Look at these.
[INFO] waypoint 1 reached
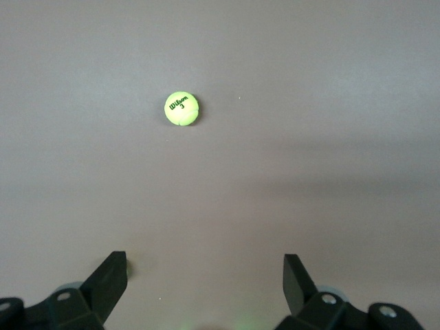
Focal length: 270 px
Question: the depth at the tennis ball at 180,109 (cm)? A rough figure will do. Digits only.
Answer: 52

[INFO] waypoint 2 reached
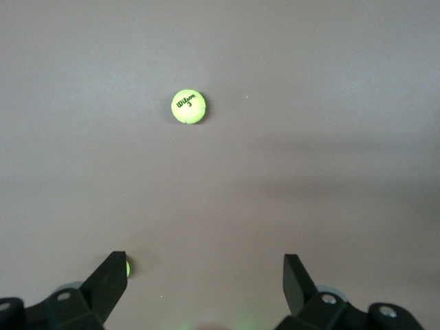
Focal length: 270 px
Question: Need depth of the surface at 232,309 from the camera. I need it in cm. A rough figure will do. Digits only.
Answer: 67

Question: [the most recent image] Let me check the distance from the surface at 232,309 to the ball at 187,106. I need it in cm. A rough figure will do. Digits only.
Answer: 51

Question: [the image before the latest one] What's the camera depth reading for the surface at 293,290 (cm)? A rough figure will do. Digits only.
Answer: 13

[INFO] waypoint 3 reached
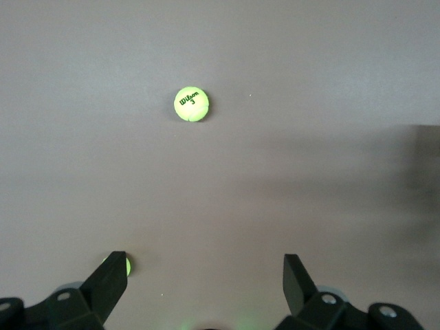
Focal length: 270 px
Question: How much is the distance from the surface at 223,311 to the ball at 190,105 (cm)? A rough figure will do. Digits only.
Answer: 51

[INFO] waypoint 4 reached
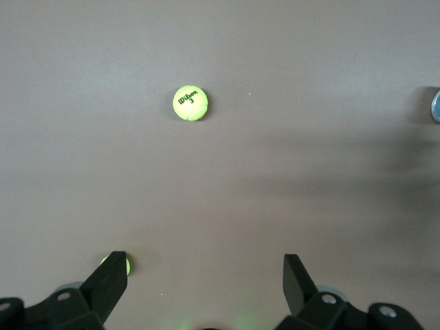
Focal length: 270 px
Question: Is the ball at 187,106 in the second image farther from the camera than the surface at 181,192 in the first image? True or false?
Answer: false

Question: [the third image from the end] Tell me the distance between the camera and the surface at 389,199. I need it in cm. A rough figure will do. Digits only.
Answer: 61

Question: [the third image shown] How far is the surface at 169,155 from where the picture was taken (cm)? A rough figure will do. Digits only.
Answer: 59

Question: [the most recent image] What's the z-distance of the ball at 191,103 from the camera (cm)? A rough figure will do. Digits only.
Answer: 51

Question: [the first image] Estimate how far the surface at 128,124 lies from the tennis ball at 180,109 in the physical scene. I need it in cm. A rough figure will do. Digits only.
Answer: 14

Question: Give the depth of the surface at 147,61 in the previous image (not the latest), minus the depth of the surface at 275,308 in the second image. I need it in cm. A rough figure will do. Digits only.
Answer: -11

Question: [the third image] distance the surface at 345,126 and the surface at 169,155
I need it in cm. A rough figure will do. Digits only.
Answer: 39

